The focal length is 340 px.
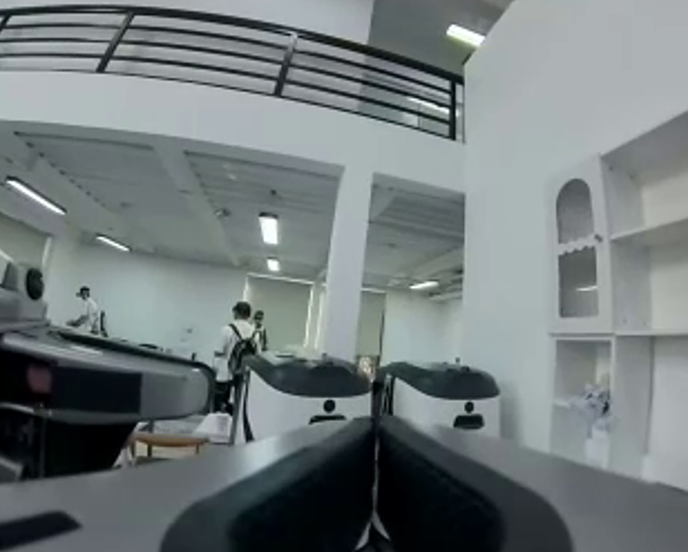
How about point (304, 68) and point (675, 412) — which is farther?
point (304, 68)

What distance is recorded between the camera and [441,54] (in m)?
3.531

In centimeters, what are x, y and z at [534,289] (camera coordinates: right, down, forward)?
(100.8, 8.1, 162.3)

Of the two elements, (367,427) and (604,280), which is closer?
(367,427)

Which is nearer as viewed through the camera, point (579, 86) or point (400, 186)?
point (579, 86)

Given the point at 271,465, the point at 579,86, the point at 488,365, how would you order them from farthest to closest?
the point at 488,365
the point at 579,86
the point at 271,465

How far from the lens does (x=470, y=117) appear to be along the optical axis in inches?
100.94

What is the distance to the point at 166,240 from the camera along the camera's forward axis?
5838mm

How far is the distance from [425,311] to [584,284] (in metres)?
5.027

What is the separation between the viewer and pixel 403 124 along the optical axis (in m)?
2.666

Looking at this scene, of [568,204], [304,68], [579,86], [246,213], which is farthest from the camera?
[246,213]

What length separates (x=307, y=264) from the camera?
5948 mm

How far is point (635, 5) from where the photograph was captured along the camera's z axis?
0.922m

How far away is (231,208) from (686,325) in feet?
14.488

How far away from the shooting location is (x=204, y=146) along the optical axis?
7.491ft

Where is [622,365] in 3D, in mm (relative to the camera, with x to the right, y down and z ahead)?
(885, 304, 868)

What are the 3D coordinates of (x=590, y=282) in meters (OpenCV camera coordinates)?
(0.847, 0.033, 0.989)

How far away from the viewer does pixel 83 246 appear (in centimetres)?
628.1

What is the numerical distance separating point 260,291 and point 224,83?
4437 mm

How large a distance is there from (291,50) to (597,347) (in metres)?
3.101

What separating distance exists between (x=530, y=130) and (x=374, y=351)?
15.835ft

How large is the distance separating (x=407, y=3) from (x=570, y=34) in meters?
2.664

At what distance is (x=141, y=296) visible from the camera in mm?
6433
